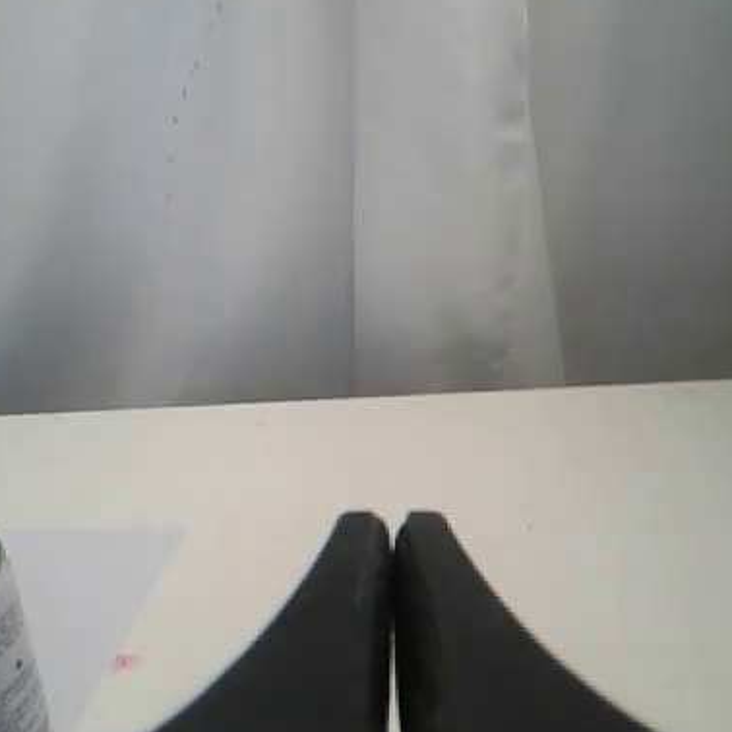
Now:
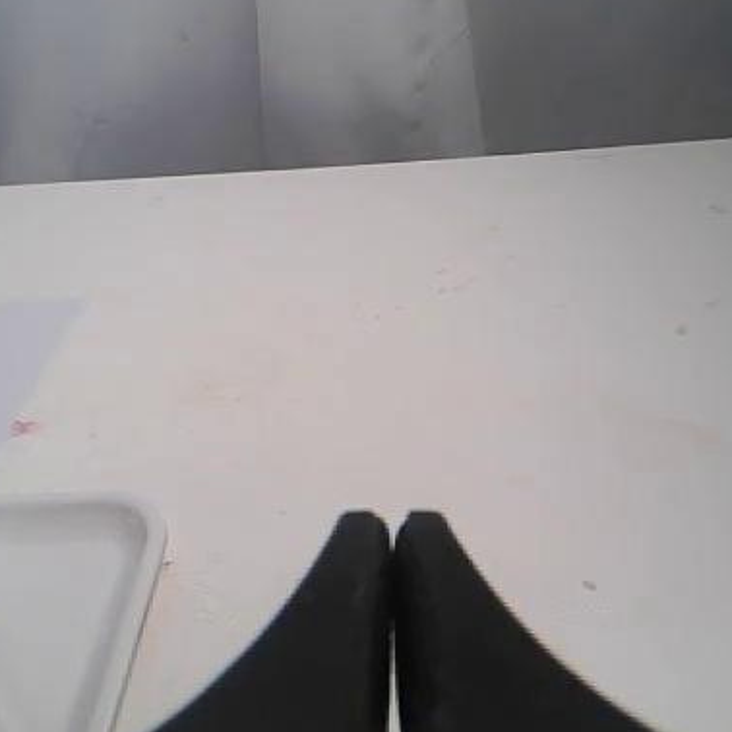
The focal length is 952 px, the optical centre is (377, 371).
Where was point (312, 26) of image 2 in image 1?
[405, 267]
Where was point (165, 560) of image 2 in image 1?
out of view
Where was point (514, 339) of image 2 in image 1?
[601, 584]
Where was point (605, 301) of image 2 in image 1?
[692, 545]
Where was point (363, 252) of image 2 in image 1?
[450, 485]
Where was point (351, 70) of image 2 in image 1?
[440, 305]
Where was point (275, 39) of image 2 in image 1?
[371, 278]
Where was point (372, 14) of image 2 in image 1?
[461, 257]
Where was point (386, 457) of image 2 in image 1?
hidden
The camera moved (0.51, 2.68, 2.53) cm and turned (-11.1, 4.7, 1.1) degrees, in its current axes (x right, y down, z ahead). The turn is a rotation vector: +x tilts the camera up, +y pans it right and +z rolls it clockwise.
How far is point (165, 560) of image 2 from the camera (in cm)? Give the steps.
Match in image 1: out of view, so can't triangulate
Depth ≈ 37.2 cm
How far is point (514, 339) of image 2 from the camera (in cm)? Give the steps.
Match in image 1: (601, 584)
Lens distortion: small
Without the rotation = (601, 584) rotated by (11.1, -4.7, -1.1) degrees = (518, 391)
Disparity in y = 391 − 339 = 52 px
Pixels from centre = 391 − 371 = 20 px
Depth = (focal length × move down − pixels from centre × move ahead) ÷ disparity = (952 × 2.68 − 20 × 2.53) ÷ 52 = (2551.36 − 50.6) ÷ 52 = 2500.76 ÷ 52 = 48.1 cm
